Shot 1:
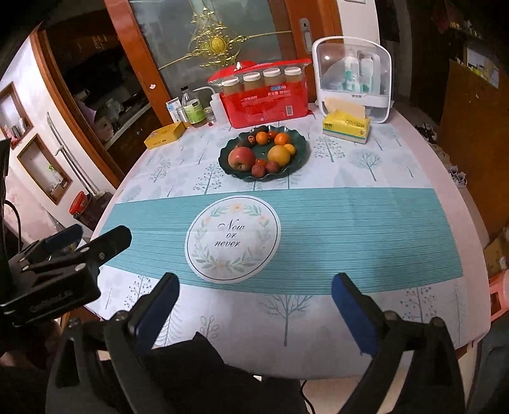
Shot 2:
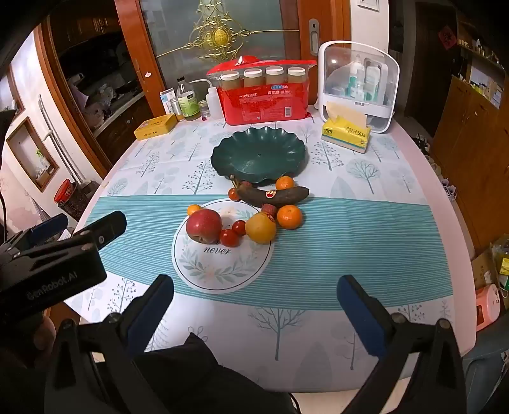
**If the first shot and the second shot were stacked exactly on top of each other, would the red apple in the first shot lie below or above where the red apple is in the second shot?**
above

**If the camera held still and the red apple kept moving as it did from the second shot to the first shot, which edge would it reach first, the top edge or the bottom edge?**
the top edge

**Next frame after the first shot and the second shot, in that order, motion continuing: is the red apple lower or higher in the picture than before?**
lower

